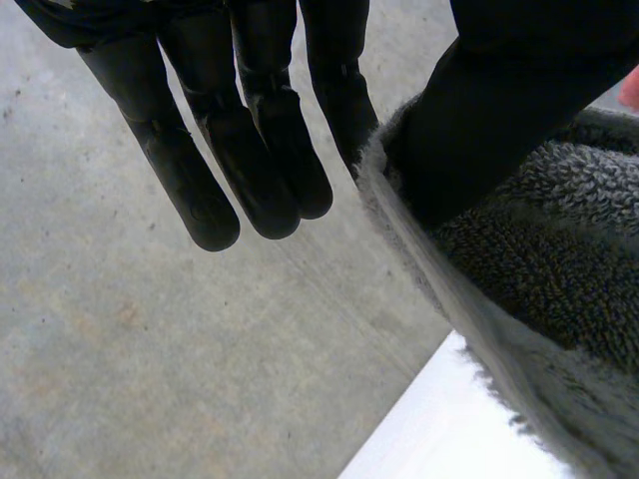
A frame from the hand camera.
<question>what is distance of the table at 448,439 to the camera
In centimeters, please.</question>
<answer>roughly 46.6 centimeters</answer>
<question>Quick one: depth of the spot at pixel 329,135 (centimeters)?</question>
<answer>roughly 73.2 centimeters</answer>
<question>What distance separates the spot at pixel 189,373 from the camera (centimeters)?</question>
<answer>roughly 59.3 centimeters</answer>
<question>At what distance from the camera does the spot at pixel 84,148 appear (centimeters)?</question>
<answer>roughly 62.7 centimeters</answer>
<question>What's the z-distance of the spot at pixel 368,233 from the camera (centimeters)?</question>
<answer>roughly 70.8 centimeters</answer>
<question>Say the depth of the spot at pixel 31,133. In centimeters, please.</question>
<answer>roughly 61.3 centimeters</answer>
<question>depth from camera for the spot at pixel 362,370
In centimeters, please.</question>
<answer>roughly 65.4 centimeters</answer>
